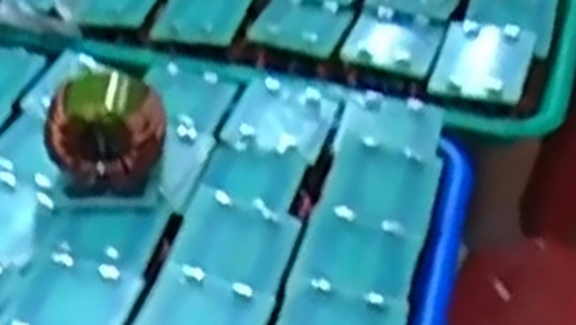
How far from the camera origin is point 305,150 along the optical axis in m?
0.515

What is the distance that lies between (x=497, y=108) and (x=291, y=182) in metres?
0.139

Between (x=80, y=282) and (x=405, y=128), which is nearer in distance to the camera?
(x=80, y=282)

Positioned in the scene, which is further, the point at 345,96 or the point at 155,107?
the point at 345,96

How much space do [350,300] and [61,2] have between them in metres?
0.281

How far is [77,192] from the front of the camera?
0.469m

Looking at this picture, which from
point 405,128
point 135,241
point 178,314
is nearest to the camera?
point 178,314

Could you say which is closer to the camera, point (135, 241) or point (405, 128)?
point (135, 241)

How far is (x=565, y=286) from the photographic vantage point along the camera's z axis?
909 mm

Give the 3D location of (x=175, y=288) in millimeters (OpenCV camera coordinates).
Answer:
(-43, 48, 429)

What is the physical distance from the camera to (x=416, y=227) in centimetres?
46.6

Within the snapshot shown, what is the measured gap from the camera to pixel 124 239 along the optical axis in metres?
0.472

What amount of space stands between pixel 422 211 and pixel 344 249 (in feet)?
0.138

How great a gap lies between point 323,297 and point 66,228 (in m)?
0.124

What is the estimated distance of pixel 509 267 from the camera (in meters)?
0.925

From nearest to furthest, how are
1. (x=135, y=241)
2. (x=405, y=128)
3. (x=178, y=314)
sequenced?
(x=178, y=314), (x=135, y=241), (x=405, y=128)

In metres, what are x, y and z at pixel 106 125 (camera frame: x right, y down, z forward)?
(-0.075, -0.015, 0.459)

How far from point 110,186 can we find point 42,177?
0.117 feet

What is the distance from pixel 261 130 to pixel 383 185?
0.228 feet

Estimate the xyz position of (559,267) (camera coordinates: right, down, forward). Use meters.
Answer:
(0.218, 0.085, 0.907)

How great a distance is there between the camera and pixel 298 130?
521mm

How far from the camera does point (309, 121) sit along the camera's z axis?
53.2cm

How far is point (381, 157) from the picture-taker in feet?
1.616
